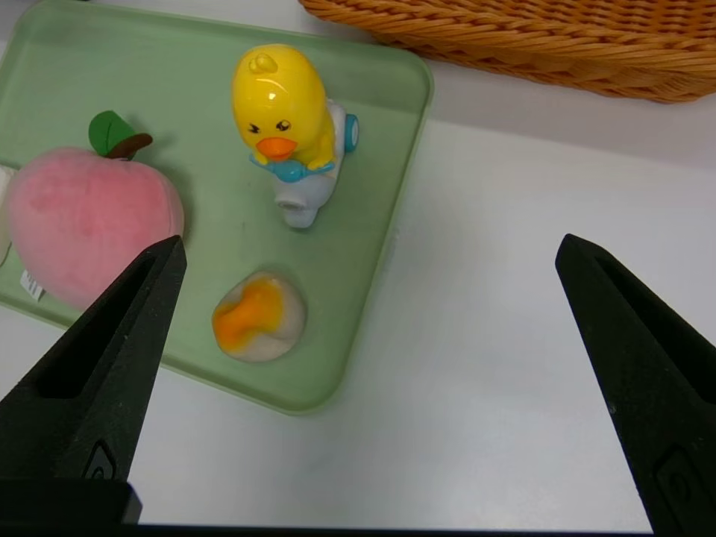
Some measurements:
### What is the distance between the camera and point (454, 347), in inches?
about 12.6 inches

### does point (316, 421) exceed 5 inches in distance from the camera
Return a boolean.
true

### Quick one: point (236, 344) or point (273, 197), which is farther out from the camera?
point (273, 197)

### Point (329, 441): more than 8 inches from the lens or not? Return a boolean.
true

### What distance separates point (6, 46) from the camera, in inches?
about 16.7 inches

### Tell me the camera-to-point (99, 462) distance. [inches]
about 2.8 inches

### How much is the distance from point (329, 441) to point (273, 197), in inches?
about 7.0 inches

